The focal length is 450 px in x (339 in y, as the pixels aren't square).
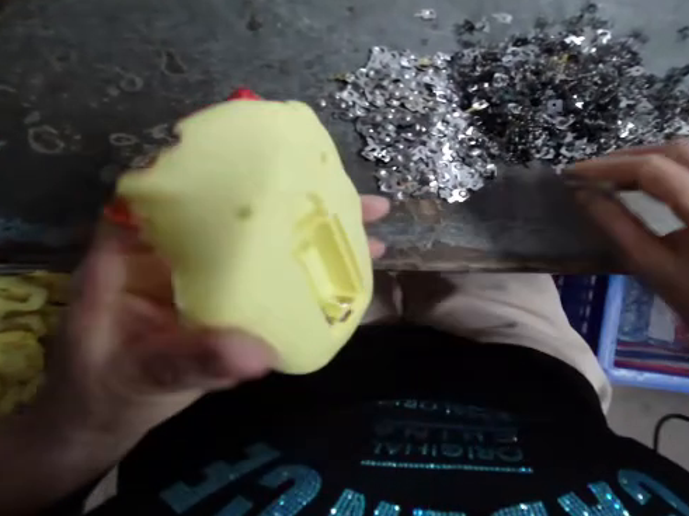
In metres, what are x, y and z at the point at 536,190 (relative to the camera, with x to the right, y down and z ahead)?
(0.113, -0.052, 0.248)

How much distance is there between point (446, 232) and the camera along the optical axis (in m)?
0.25

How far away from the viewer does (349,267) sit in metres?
0.17

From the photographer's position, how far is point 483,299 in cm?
37.5

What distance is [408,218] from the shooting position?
249 millimetres

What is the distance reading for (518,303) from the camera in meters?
0.37

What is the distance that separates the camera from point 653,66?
0.810ft

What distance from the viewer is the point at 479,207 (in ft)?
0.81

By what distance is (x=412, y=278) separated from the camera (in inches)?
15.79

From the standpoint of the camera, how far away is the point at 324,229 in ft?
0.50
